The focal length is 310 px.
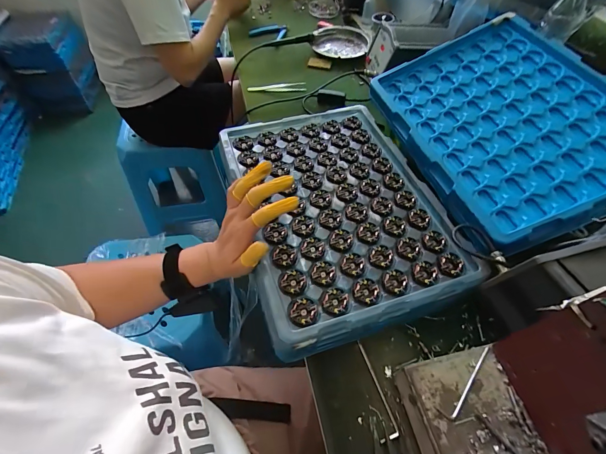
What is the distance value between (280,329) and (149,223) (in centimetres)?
120.4

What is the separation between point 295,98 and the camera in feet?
2.19

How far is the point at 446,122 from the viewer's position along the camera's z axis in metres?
0.49

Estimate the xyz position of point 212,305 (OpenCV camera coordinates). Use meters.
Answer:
(-0.130, 0.112, 0.443)

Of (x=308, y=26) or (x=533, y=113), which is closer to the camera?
(x=533, y=113)

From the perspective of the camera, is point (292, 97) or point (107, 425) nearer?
point (107, 425)

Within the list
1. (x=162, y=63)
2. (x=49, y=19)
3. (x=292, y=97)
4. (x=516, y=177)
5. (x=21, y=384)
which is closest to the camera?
(x=21, y=384)

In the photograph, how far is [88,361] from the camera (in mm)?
236

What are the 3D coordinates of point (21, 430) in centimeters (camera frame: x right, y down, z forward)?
(-16.0, 11.6, 17.6)

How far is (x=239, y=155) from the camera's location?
50.0 cm

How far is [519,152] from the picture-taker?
0.43 m

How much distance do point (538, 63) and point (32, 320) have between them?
2.342ft

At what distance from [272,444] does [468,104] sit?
0.60 m

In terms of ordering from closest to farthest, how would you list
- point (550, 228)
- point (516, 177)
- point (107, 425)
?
point (107, 425)
point (550, 228)
point (516, 177)

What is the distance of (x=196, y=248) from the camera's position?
16.68 inches

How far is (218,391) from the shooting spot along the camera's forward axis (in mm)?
477

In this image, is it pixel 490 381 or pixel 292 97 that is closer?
pixel 490 381

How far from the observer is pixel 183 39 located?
2.410 feet

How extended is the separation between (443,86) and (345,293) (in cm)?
39.9

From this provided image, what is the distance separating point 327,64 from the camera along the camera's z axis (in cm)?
75.2

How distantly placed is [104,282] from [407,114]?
20.35 inches

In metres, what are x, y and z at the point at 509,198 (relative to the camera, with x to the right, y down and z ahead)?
(0.272, -0.037, 0.408)

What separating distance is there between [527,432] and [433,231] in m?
0.23
